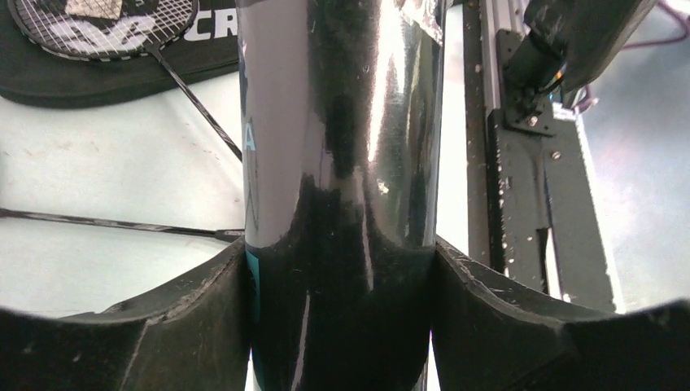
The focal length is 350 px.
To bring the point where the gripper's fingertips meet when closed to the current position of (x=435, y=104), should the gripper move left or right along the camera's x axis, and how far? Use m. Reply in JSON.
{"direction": "right", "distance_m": 0.027}

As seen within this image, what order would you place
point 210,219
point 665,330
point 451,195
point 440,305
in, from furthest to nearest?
point 451,195, point 210,219, point 440,305, point 665,330

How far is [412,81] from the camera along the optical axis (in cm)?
9.0

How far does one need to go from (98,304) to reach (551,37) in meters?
0.541

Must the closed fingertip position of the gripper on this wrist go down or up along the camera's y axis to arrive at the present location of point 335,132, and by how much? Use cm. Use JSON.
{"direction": "up", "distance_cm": 3.4}

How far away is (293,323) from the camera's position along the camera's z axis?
0.097m

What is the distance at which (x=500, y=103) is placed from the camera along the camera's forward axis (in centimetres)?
47.5

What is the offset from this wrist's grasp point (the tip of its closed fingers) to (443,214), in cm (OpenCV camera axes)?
(10.9, 0.2, 23.7)

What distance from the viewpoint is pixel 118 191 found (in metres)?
0.345

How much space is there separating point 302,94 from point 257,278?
2.17 inches

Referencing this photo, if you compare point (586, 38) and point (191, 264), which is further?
point (191, 264)

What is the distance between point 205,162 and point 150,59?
14.8cm

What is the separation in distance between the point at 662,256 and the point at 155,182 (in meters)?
0.568

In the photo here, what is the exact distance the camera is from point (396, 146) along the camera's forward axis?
3.57 inches

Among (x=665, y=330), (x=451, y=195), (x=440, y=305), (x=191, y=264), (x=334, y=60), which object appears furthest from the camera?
(x=451, y=195)

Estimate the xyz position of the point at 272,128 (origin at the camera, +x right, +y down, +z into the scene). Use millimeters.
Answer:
(-19, -18, 91)

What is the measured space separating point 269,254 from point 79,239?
0.317 meters

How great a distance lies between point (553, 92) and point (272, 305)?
540mm

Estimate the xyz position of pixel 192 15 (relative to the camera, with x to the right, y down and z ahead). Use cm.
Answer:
(-20.2, -23.6, 45.3)

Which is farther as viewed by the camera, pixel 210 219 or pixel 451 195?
pixel 451 195

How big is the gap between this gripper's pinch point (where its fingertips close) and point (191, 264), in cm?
22.9

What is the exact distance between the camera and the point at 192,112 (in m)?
0.402

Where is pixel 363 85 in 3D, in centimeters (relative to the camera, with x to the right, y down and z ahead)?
(0.4, -2.7, 8.5)

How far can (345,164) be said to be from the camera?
8.8 cm

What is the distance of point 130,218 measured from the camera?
33.5 centimetres

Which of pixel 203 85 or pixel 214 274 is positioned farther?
pixel 203 85

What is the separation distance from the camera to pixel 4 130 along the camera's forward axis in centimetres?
35.7
